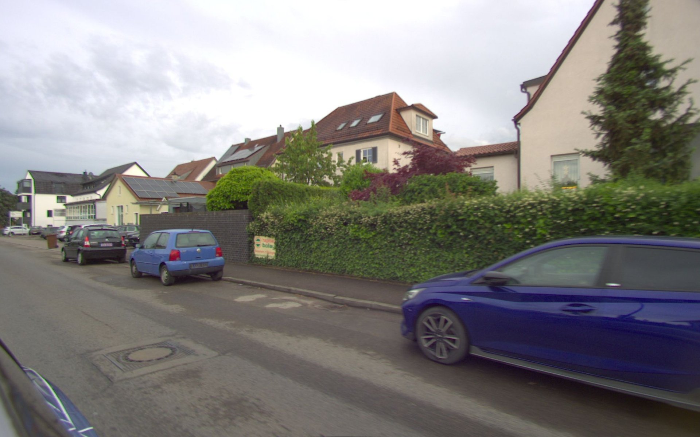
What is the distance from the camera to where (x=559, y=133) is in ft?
45.1

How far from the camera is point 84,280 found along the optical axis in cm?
1074

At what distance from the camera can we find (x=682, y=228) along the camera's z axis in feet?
17.7

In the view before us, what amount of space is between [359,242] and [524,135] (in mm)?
9201

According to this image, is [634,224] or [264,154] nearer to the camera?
[634,224]

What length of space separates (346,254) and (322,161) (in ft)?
48.8

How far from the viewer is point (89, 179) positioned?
258ft

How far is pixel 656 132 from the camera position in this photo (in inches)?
279

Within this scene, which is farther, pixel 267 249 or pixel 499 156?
pixel 499 156

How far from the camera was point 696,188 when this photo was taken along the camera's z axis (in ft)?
17.4

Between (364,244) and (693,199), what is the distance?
619 centimetres

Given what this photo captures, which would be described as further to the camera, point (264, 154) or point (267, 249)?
point (264, 154)

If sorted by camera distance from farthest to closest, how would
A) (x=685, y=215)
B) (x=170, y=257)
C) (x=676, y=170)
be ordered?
1. (x=170, y=257)
2. (x=676, y=170)
3. (x=685, y=215)

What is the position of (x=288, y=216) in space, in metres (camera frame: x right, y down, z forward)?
(-1.69, -0.01, 11.04)

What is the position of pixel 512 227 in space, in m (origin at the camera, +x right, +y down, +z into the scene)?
(3.22, 0.18, 6.98)

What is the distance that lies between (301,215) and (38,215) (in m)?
82.5

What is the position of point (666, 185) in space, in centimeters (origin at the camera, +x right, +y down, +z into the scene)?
(511, -48, 578)

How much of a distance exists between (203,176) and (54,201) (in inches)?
1519

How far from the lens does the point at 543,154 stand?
14064mm

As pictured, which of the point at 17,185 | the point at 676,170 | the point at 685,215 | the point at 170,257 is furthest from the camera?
the point at 17,185

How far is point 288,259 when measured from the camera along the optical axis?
11.4 meters

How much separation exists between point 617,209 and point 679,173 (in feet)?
9.41

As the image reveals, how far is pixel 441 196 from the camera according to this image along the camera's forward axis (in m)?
8.55
